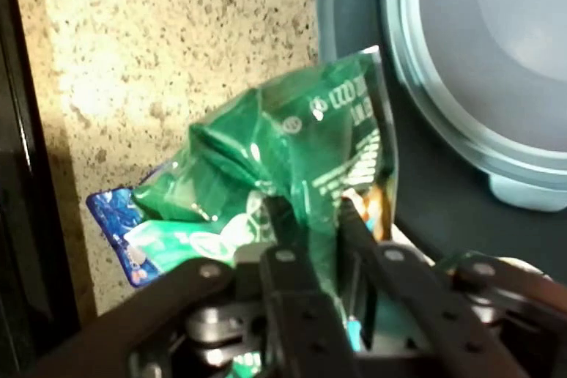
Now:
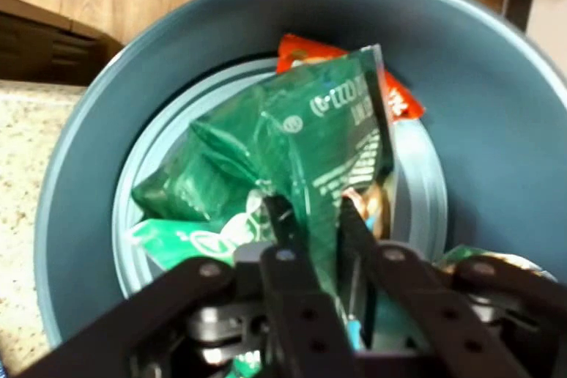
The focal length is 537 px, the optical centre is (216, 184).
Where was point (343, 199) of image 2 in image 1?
moved
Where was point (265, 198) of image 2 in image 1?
moved
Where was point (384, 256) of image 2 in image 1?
on the gripper
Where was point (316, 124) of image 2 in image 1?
moved
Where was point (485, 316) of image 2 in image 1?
on the gripper
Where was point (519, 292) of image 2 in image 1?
on the gripper
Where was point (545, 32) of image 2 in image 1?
out of view
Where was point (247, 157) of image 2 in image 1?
moved
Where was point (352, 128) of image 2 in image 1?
moved
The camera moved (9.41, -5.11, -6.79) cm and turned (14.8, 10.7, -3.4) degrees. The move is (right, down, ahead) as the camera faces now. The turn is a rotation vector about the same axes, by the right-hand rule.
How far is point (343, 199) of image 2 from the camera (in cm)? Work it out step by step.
In image 1: it moved, so can't triangulate
Depth by eye ≈ 16.1 cm
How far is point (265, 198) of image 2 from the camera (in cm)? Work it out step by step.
In image 1: it moved, so can't triangulate
Depth by eye ≈ 15.8 cm
